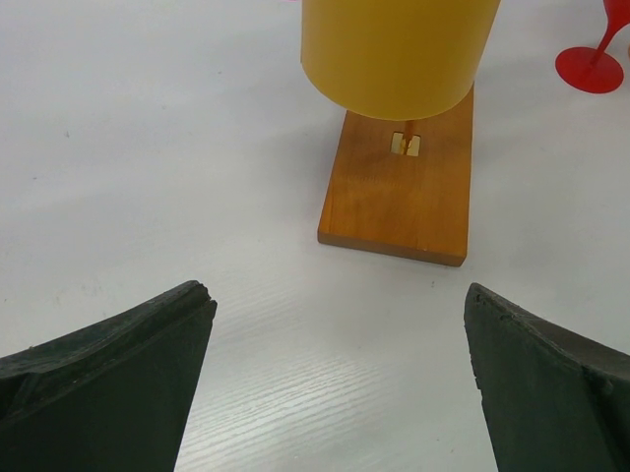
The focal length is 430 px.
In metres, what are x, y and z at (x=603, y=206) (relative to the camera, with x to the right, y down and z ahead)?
(0.266, -0.028, 0.371)

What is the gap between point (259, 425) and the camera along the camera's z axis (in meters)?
0.294

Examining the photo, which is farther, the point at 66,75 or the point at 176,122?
the point at 66,75

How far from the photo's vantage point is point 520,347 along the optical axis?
0.094m

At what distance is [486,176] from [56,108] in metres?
0.425

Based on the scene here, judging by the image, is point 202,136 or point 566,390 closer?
point 566,390

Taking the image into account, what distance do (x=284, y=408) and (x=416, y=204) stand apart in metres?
0.190

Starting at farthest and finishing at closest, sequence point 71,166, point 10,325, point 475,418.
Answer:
point 71,166, point 10,325, point 475,418

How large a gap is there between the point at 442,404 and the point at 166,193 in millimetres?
288

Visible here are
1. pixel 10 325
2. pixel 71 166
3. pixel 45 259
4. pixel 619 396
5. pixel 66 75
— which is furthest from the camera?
pixel 66 75

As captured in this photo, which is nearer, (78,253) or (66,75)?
(78,253)

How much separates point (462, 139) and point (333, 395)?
254mm

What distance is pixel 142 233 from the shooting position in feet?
1.213

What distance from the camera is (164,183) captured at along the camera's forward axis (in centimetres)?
39.5

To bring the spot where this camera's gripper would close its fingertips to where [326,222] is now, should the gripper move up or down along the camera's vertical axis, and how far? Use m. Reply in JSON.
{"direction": "up", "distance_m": 0.029}

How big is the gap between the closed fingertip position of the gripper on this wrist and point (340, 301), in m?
0.189

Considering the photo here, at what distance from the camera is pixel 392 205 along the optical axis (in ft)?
1.161

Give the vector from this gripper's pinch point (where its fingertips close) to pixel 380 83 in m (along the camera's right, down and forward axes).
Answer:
(0.020, -0.082, 0.028)

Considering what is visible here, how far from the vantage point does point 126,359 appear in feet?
0.320

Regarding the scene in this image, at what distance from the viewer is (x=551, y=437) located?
0.079m

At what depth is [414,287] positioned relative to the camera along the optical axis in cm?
33.8

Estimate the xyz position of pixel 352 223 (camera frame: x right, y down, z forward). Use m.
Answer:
(0.031, -0.010, 0.347)

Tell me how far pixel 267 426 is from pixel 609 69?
511mm

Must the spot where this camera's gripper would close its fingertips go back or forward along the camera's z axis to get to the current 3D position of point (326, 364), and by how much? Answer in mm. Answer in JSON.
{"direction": "forward", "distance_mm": 163}

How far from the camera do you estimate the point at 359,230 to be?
0.343m

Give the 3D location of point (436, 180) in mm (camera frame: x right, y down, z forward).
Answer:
(106, -48, 365)

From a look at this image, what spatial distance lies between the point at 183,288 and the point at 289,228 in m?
0.234
